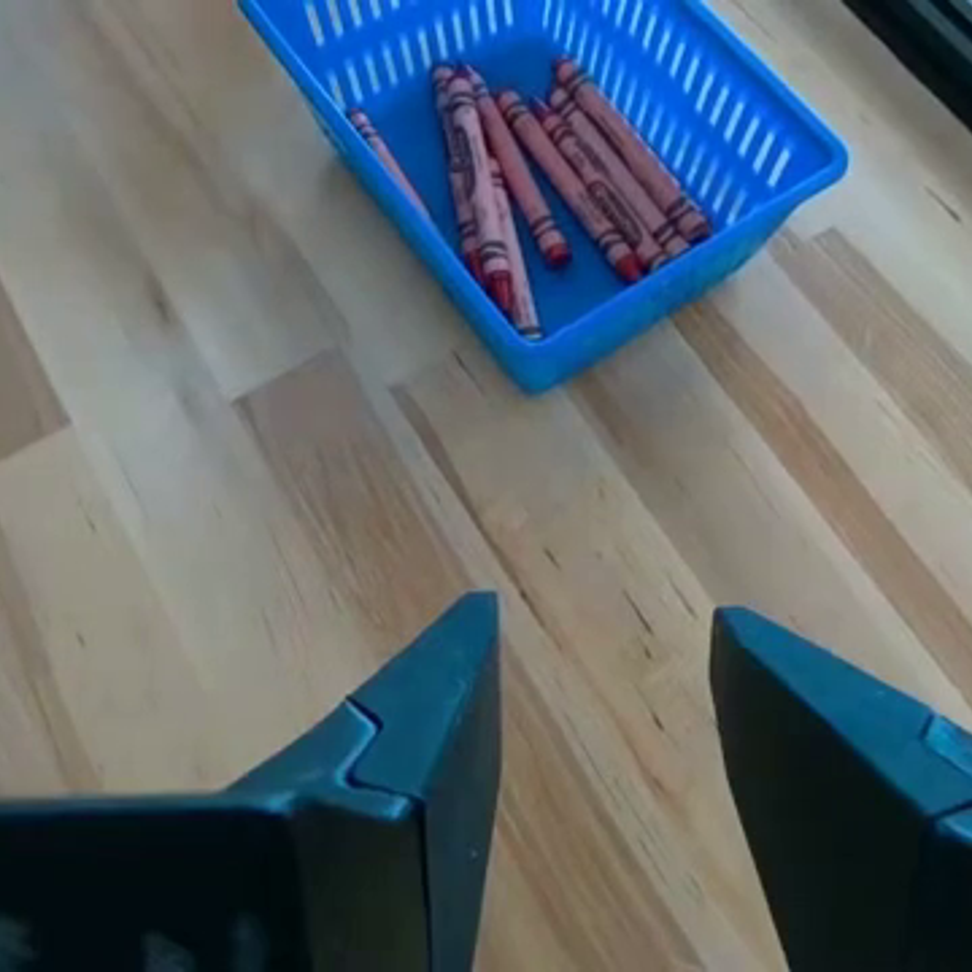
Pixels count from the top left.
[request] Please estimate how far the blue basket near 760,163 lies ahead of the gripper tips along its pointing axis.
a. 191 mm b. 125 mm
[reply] a. 191 mm
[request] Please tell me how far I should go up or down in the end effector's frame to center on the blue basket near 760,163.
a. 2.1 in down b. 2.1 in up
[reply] b. 2.1 in up
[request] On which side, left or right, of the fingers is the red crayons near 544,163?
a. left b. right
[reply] a. left
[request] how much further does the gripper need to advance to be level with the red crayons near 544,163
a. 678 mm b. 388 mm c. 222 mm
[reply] c. 222 mm
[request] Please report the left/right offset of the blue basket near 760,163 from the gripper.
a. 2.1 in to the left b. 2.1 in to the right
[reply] b. 2.1 in to the right
